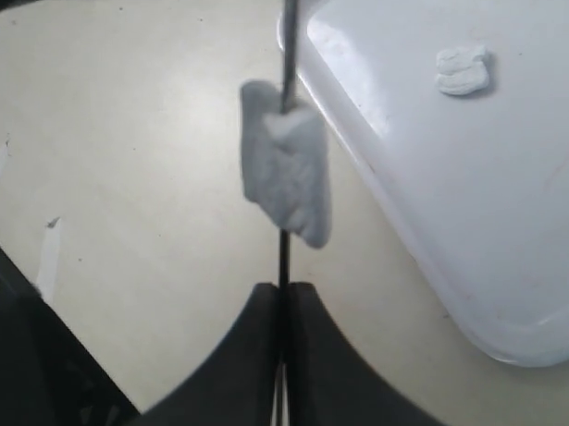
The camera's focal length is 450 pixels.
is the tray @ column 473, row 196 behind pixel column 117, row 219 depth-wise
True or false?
False.
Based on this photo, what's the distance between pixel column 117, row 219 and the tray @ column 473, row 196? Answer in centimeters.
24.2 centimeters.
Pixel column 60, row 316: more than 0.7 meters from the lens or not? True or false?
False.
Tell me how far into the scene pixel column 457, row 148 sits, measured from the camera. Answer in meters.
0.239 meters.
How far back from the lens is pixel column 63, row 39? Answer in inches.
15.6 inches.
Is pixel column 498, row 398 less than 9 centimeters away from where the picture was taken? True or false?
False.
